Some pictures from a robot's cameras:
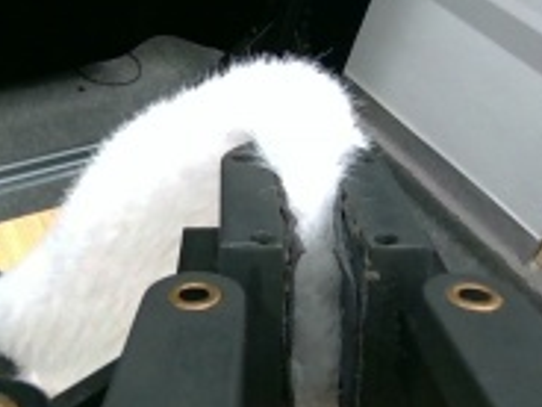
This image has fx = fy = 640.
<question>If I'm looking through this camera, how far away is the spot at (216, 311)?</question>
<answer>About 0.2 ft.</answer>
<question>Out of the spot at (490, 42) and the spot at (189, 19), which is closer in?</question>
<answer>That's the spot at (490, 42).</answer>
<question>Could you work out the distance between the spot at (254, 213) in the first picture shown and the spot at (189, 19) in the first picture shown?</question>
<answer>I get 5.7 ft.</answer>
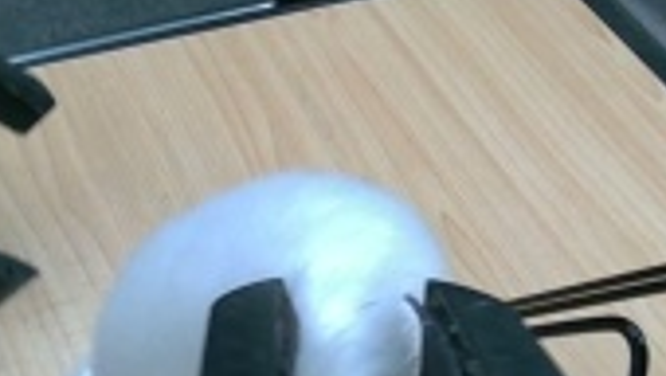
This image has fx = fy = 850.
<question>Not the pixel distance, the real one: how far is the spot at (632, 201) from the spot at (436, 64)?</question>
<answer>Close to 0.4 ft.</answer>
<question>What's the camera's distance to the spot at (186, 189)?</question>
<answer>About 1.3 ft.</answer>
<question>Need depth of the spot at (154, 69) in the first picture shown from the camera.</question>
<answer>The depth is 6.0 ft.</answer>
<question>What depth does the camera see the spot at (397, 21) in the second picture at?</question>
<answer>Roughly 1.7 ft.</answer>
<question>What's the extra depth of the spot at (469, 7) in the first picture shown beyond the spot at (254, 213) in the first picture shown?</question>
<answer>About 4.5 ft.</answer>
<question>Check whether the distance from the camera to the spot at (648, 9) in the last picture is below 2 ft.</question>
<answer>no</answer>
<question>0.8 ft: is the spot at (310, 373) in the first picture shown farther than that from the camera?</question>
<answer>no</answer>
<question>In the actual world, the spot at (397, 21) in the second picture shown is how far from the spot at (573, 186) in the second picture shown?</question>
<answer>0.5 ft or so.</answer>
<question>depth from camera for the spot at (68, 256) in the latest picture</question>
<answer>Looks like 1.2 ft.</answer>
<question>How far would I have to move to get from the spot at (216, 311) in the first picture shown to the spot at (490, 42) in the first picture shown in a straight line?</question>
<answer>I get 5.0 ft.</answer>
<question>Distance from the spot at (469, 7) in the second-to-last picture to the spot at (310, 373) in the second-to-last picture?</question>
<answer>They're about 5.0 ft apart.</answer>
